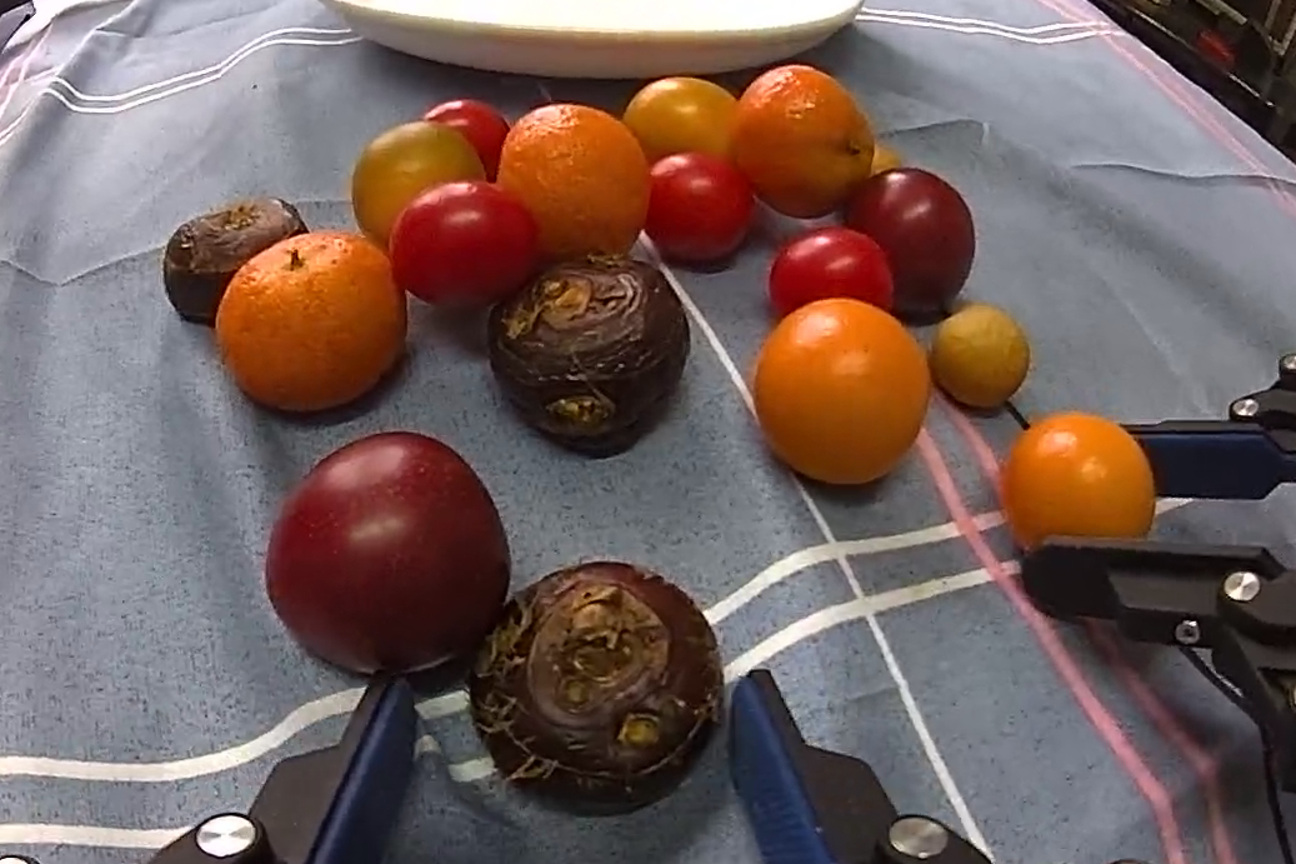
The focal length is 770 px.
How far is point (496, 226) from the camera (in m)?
0.16
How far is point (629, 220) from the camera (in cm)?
17.8
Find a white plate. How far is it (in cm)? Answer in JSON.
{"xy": [445, 29], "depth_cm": 22.1}
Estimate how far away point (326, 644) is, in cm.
11.9
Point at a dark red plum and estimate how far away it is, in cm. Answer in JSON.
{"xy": [389, 550], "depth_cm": 11.4}
